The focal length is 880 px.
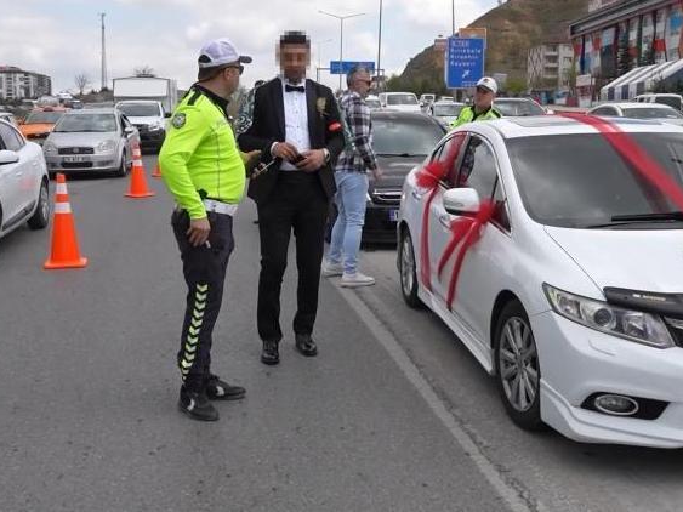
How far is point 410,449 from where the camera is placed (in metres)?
4.11

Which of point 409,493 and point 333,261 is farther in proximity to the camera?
point 333,261

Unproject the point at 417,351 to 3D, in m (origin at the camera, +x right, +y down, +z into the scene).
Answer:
(0.50, 0.63, 5.81)

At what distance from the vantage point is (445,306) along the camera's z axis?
5.63 m

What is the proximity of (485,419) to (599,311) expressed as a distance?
1087mm

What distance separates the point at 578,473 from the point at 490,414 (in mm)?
814

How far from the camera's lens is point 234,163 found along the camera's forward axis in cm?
449

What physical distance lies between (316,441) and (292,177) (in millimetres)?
1765

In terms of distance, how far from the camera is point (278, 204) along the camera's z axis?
5367 millimetres

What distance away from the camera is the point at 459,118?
9.57m

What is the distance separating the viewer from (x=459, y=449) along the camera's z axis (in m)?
4.11

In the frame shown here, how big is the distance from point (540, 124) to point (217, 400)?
2558mm

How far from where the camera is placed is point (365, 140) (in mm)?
7665

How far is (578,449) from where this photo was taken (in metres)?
4.08

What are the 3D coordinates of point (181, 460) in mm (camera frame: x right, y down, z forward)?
(-724, 925, 4018)

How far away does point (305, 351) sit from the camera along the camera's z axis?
571 centimetres

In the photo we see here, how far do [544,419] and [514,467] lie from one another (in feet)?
0.87

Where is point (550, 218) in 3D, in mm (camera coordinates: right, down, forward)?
(1059, -188, 4459)

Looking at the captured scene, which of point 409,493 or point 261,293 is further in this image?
point 261,293

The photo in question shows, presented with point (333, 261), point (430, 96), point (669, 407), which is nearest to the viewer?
point (669, 407)

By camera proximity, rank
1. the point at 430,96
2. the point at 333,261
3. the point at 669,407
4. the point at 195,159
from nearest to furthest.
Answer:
the point at 669,407
the point at 195,159
the point at 333,261
the point at 430,96

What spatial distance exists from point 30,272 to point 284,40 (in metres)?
4.54
